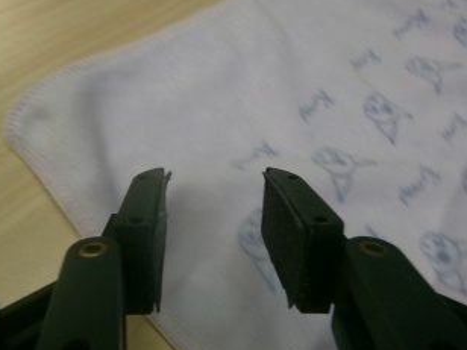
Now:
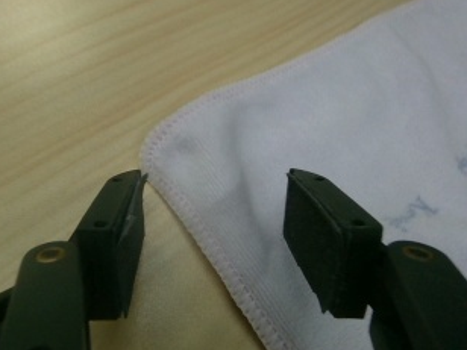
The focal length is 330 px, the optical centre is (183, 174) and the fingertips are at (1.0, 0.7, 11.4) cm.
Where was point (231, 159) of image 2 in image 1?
[85, 123]
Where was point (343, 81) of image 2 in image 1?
[204, 47]
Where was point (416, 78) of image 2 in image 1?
[272, 41]
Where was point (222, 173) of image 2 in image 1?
[78, 136]
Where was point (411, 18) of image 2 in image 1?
out of view
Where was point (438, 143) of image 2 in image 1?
[286, 96]
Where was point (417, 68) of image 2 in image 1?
[274, 34]
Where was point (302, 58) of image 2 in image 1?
[168, 29]
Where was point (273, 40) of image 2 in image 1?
[141, 14]
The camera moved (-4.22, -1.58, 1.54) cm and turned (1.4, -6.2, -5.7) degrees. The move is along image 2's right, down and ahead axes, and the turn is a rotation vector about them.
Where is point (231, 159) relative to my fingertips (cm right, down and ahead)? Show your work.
In image 1: (85, 123)
Lens distortion: small
Corrected for the turn = (85, 123) rotated by (-1.4, 6.2, 5.7) degrees = (128, 125)
Disparity in x = 128 - 231 = -103 px
Pixels from centre = 128 - 183 = -55 px
Depth = (focal length · move right - pixels from centre · move ahead) / disparity = (330 · (-4.22) - (-55) · 1.54) / (-103) = (-1392.6 - (-84.7)) / (-103) = -1307.9 / (-103) = 12.7 cm
Right of the camera = (x - centre x) · depth / focal length = (231 - 183) · 12.7 / 330 = 1.8 cm
Down from the camera = (y - centre y) · depth / focal length = (159 - 174) · 12.7 / 330 = -0.6 cm
From the fingertips = (right, down, depth) - fingertips = (1.8, -0.6, 12.7) - (1.0, 0.7, 11.4) = (0.8, -1.3, 1.3) cm
If I closed now, would that point be between the fingertips? no
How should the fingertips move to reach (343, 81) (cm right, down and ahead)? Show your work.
In image 1: (204, 47)
Lens distortion: small
Corrected for the turn = (204, 47) rotated by (-1.4, 6.2, 5.7) degrees = (252, 59)
Disparity in x = 252 - 343 = -91 px
Pixels from centre = 252 - 183 = 69 px
Depth = (focal length · move right - pixels from centre · move ahead) / disparity = (330 · (-4.22) - 69 · 1.54) / (-91) = (-1392.6 - 106.26) / (-91) = -1498.86 / (-91) = 16.5 cm
Right of the camera = (x - centre x) · depth / focal length = (343 - 183) · 16.5 / 330 = 8.0 cm
Down from the camera = (y - centre y) · depth / focal length = (81 - 174) · 16.5 / 330 = -4.7 cm
From the fingertips = (right, down, depth) - fingertips = (8.0, -4.7, 16.5) - (1.0, 0.7, 11.4) = (7.0, -5.4, 5.1) cm
If I closed now, would that point be between the fingertips? no
